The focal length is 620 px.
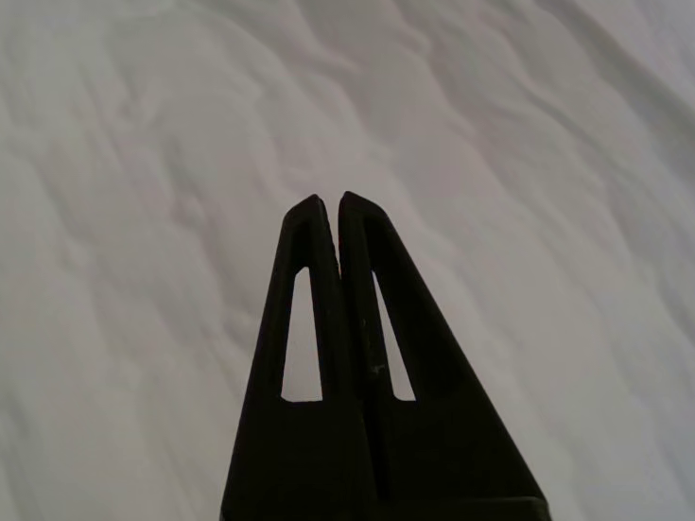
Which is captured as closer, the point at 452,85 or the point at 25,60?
the point at 25,60

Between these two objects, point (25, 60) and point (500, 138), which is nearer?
point (25, 60)

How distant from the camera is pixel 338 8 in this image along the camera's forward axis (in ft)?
1.251

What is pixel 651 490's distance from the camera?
352 millimetres

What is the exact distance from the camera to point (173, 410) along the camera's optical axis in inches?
11.15

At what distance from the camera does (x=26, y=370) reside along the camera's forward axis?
26.6 centimetres

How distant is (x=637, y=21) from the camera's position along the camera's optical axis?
455mm

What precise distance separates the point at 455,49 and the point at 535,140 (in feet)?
0.254

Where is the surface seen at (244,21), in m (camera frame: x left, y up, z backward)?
(0.063, 0.144, -0.358)

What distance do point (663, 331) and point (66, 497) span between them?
34.0cm

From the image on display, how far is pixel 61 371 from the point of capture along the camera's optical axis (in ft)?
0.889

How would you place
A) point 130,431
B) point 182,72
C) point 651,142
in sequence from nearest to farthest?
point 130,431
point 182,72
point 651,142

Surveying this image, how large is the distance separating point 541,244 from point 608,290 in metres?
0.049

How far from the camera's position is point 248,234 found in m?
0.320

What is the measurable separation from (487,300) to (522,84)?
0.151 m

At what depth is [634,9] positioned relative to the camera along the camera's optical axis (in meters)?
0.457

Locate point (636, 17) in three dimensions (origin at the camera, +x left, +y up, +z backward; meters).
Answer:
(-0.204, 0.174, -0.456)

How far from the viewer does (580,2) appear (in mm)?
442

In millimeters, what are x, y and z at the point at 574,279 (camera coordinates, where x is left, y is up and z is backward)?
(-131, -11, -377)

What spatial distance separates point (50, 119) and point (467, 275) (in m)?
0.242

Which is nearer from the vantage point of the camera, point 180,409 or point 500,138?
point 180,409

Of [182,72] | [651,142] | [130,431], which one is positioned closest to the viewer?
[130,431]

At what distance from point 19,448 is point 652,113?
1.416ft
